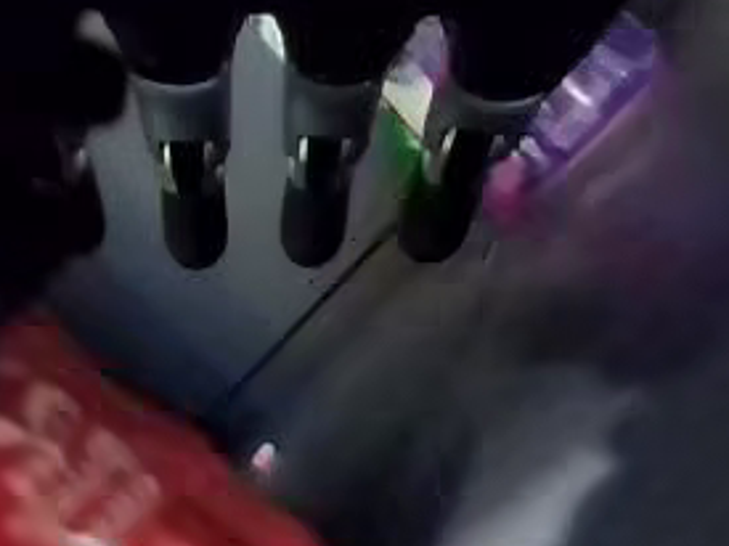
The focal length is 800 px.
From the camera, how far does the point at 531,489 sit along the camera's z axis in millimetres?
114

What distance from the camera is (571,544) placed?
0.330ft

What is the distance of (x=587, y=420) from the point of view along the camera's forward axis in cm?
11.7

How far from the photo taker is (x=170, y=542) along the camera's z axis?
94mm

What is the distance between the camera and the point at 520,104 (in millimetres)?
123

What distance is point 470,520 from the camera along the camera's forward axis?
119 mm

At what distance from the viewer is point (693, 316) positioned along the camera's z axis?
116 mm

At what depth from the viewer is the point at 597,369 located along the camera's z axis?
4.87 inches
